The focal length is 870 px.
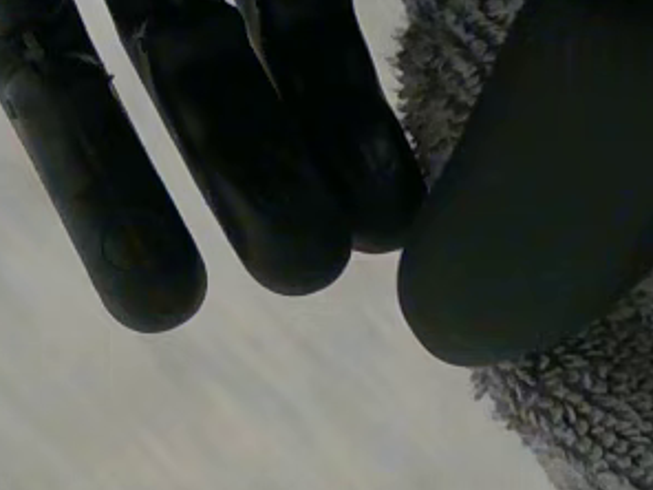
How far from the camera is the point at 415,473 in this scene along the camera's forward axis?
55.4 cm

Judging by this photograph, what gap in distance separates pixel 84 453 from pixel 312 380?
14.4 centimetres

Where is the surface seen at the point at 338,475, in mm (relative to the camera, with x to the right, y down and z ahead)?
(8, 148, 548)

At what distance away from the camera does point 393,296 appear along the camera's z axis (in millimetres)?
560

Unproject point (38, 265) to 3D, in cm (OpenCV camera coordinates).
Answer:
(-17.1, 1.3, 53.3)

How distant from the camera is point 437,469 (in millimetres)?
557

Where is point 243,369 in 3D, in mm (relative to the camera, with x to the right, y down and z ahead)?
(-51, 79, 544)

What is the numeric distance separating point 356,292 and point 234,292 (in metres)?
0.077

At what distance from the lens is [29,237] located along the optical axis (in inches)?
21.00

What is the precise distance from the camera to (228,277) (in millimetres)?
548

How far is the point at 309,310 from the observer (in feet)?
1.816

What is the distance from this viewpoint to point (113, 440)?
1.741 ft

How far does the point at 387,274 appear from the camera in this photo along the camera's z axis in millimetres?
561

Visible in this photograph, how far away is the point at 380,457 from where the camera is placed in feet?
1.811
